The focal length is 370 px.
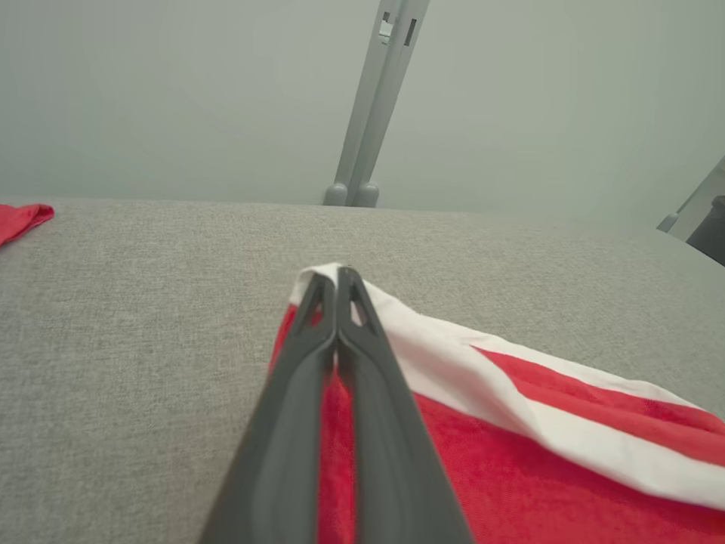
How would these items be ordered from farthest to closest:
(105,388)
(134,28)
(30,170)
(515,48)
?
1. (515,48)
2. (30,170)
3. (134,28)
4. (105,388)

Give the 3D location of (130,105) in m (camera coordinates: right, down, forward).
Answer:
(-0.302, -0.219, 0.442)

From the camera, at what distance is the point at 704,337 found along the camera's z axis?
0.32m

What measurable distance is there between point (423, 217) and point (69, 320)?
0.30 m

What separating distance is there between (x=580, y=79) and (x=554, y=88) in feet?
0.17

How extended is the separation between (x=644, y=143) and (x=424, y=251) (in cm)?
85.0

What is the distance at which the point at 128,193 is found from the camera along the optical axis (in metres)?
0.51

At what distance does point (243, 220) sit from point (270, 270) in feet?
0.23

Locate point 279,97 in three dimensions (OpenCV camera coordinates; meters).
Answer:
(-0.117, -0.251, 0.508)

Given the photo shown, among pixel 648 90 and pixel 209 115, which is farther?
pixel 648 90

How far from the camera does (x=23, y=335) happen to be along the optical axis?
0.486 feet

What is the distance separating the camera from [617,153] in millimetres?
851

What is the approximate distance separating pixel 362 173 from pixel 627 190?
2.356ft

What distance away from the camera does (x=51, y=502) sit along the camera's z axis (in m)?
0.11

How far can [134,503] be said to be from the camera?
118 mm

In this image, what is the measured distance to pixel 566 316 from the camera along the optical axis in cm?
27.7

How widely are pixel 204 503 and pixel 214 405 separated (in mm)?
38

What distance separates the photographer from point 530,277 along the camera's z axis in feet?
1.02

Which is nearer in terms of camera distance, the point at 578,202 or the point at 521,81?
the point at 521,81

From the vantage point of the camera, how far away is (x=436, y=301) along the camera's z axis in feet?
0.81

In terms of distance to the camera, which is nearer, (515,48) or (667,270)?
(667,270)

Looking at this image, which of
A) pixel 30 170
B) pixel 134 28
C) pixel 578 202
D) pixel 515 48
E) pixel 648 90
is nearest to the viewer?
pixel 134 28

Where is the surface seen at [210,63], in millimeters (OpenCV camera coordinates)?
(-195, -272, 447)
